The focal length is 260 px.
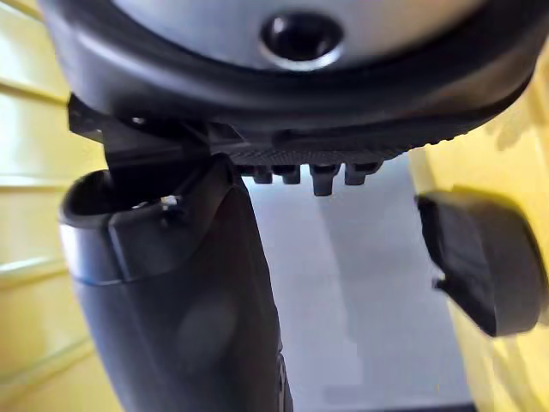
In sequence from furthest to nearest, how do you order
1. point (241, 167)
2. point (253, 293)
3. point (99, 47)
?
1. point (241, 167)
2. point (253, 293)
3. point (99, 47)

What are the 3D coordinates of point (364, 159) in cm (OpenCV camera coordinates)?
(2.8, -1.7, 8.6)

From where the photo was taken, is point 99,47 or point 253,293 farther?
point 253,293

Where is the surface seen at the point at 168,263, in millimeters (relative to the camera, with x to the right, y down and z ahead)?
(-22, 10, 51)

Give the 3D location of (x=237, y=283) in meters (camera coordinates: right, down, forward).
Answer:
(-0.011, 0.018, 0.066)

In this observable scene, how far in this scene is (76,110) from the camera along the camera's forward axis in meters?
0.065

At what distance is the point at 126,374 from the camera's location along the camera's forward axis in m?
0.058

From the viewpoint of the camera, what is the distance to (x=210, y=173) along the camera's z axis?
6.2 cm

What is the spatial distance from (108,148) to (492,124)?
266 millimetres

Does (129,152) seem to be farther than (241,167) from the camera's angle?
No

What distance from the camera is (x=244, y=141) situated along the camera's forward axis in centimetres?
7.4

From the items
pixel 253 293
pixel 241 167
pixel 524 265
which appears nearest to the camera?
pixel 253 293

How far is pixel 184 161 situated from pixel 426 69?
0.056 metres

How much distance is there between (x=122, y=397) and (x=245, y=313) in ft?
0.109

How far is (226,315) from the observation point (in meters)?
0.061

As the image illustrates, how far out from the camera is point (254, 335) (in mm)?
72

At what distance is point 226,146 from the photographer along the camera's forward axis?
0.079m

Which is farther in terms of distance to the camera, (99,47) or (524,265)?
(524,265)

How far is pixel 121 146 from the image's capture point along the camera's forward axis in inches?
2.50

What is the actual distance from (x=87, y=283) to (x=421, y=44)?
7.8cm

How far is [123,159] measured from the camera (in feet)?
0.209

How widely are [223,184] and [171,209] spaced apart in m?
0.018

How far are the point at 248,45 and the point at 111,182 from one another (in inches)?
1.79
